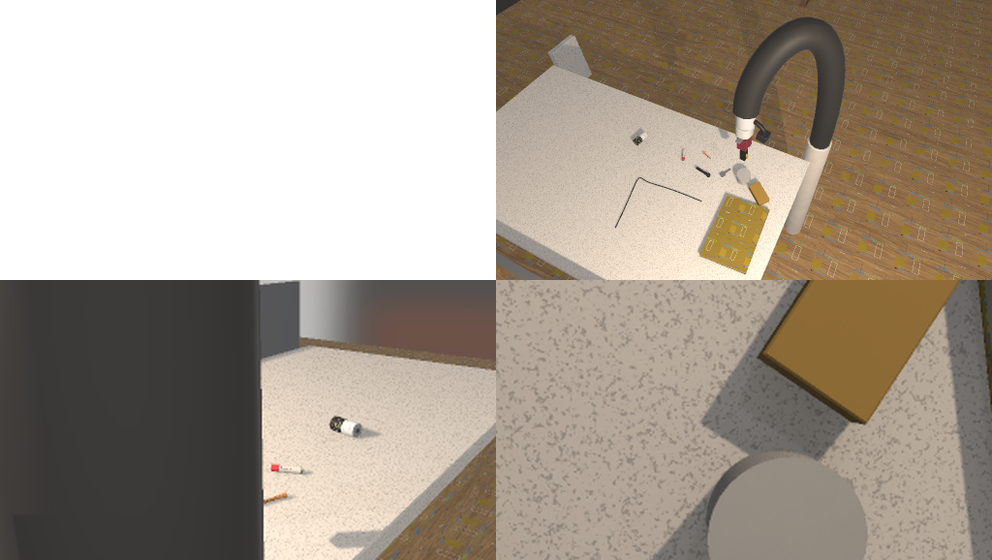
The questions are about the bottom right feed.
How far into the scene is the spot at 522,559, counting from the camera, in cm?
22.3cm
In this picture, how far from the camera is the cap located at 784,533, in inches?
7.8in
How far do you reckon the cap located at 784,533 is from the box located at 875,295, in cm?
7.9cm
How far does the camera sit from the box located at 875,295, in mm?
205mm
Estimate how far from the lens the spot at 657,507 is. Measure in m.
0.225m
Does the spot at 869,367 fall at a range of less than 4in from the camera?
No
